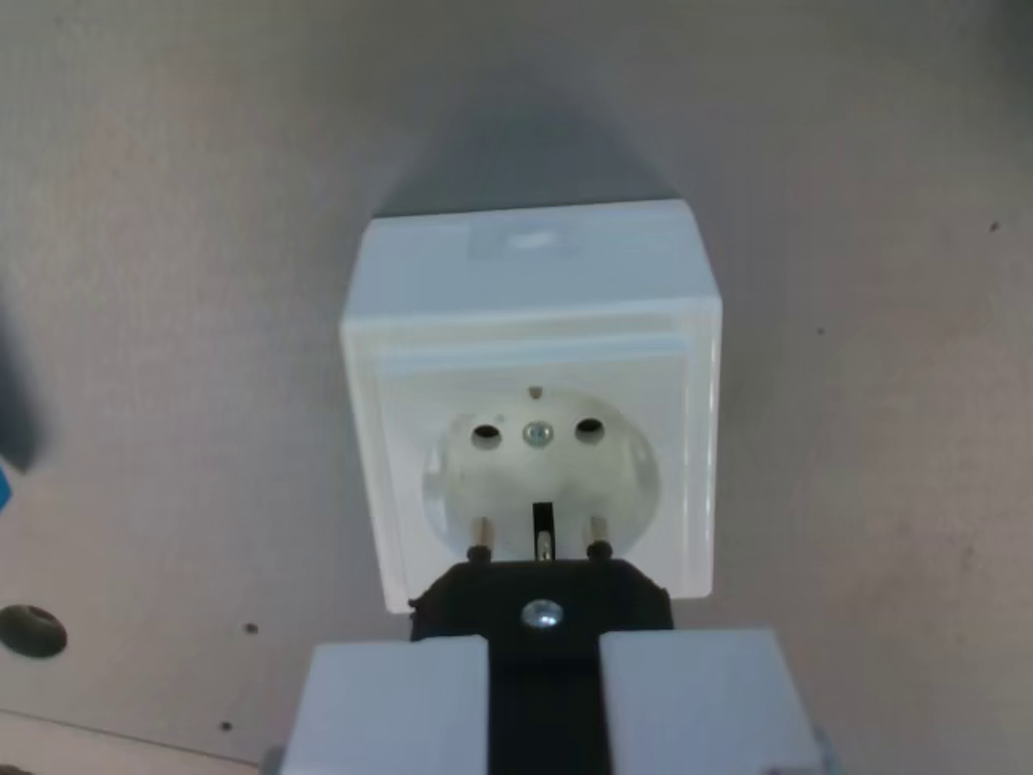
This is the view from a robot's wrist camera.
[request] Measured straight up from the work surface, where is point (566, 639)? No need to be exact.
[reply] 0.10 m
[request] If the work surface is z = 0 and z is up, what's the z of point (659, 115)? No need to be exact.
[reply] 0.00 m
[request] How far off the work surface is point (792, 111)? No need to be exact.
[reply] 0.00 m
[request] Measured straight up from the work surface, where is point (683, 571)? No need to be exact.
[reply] 0.05 m
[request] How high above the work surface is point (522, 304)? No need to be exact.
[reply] 0.04 m
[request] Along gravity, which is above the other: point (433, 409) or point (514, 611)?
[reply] point (514, 611)
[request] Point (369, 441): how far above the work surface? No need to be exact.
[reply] 0.05 m
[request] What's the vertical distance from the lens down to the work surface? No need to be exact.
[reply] 0.19 m
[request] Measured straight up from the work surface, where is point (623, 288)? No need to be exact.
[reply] 0.04 m
